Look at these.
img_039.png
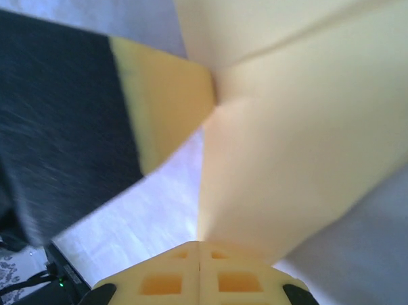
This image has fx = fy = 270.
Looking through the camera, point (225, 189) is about 10.5 cm away.
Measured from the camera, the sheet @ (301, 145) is 7.9 cm away.
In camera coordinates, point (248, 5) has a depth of 8.0 cm.
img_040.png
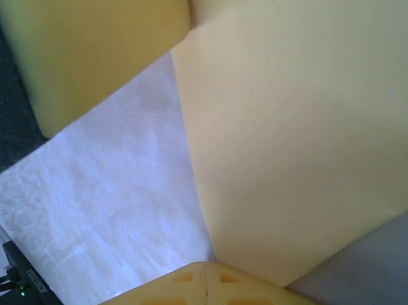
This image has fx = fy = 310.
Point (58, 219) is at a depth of 19.0 cm.
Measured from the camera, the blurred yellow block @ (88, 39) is 4.3 cm away.
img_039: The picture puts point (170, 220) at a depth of 13.7 cm.
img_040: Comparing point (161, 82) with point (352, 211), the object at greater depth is point (161, 82).
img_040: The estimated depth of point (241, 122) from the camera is 6.8 cm.
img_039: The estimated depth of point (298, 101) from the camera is 7.6 cm.
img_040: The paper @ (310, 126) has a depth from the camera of 5.7 cm.
